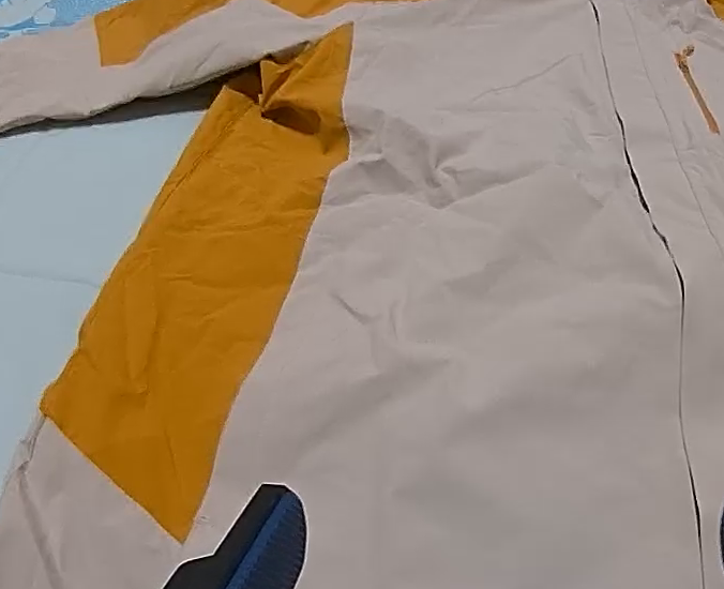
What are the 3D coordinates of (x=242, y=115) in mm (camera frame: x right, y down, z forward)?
(-91, -129, 466)

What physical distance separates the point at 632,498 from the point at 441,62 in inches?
14.45

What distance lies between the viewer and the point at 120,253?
38.7 centimetres

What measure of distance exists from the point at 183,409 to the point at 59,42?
1.594 ft

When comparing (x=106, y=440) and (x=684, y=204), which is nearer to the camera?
(x=106, y=440)

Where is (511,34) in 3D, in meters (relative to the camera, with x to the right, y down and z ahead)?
(0.120, -0.225, 0.528)

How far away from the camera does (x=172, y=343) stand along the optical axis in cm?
32.2

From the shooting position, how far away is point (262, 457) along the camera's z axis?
277 mm

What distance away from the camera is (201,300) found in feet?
1.118

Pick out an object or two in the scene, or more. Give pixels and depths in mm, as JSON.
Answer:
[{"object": "long beige hooded coat", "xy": [519, 287], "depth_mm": 320}]

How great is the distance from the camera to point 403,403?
28.4 cm

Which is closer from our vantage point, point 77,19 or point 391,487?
point 391,487

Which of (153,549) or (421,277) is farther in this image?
(421,277)

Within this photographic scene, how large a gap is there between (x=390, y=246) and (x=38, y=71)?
16.74 inches

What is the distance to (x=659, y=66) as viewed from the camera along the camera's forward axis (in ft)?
1.633

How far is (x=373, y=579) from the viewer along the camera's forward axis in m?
0.233

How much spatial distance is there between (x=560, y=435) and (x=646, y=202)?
6.90 inches

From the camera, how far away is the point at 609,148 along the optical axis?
0.413 meters
